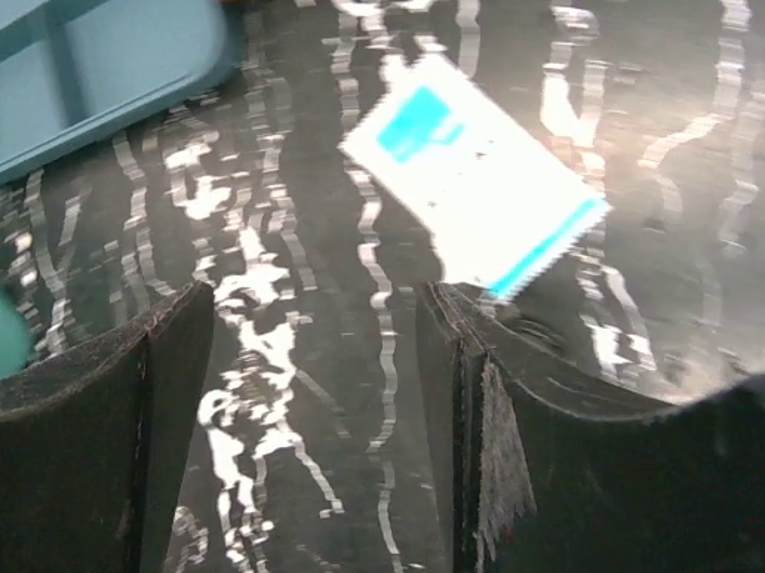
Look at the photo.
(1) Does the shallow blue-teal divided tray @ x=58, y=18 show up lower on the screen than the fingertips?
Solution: No.
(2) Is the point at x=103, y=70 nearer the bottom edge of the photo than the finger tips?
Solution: No.
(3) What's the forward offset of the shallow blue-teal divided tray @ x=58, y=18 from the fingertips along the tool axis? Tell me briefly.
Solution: 0.220 meters.
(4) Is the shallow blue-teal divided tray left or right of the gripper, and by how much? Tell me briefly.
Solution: About 0.150 meters left.
